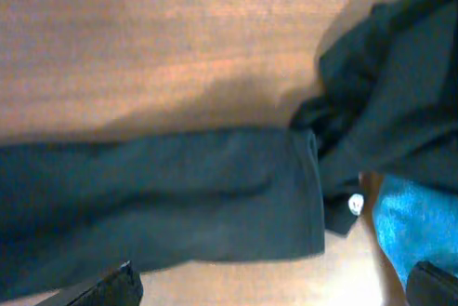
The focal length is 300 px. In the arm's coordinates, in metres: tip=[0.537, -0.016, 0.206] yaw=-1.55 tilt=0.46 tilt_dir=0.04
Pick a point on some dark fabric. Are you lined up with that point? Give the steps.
Dark fabric: at (158, 201)
Where the gripper would land: (275, 211)
Gap right in the image ≈ -0.111 m
Gap up in the image ≈ 0.007 m
Image right, in the arm's axes = (cos(yaw), sin(yaw)) = (cos(-1.55), sin(-1.55)) = (0.021, -1.000)
Image up, in the arm's axes = (-sin(yaw), cos(yaw)) = (1.000, 0.021)
Move = gap right × image right + gap up × image up = -0.111 × (0.021, -1.000) + 0.007 × (1.000, 0.021) = (0.005, 0.111) m
Goal = tip + move = (0.537, -0.016) + (0.005, 0.111) = (0.542, 0.095) m
Distance to move = √(0.005² + 0.111²) = 0.111 m
Lined up (within 0.02 m)? 0.111 ≥ 0.02, so no
